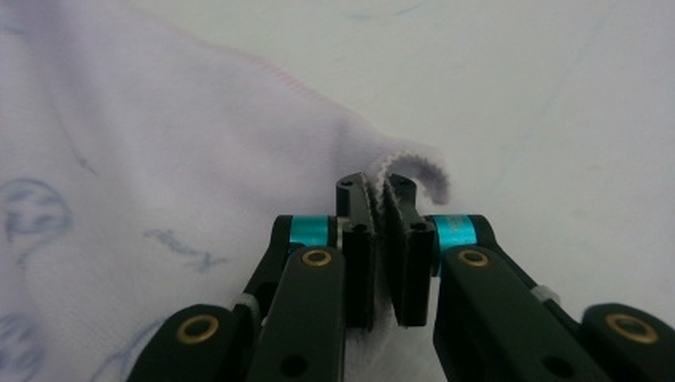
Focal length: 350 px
Ranking the spot at pixel [257, 180] and the spot at pixel [287, 58] by depth, the farther comes out as the spot at pixel [287, 58].
The spot at pixel [631, 277] is at a depth of 10.8 cm.
The range from the camera to the spot at pixel [214, 159] is 12.6 cm.
The distance from the camera to the spot at pixel [522, 148] comes out to 12.9 cm.
The spot at pixel [75, 156] lies at roughly 12.6 cm from the camera.
The estimated depth of the spot at pixel [448, 183] from the camera is 11.0 cm.
The spot at pixel [287, 58] and the spot at pixel [631, 277] are 14.7 cm apart.
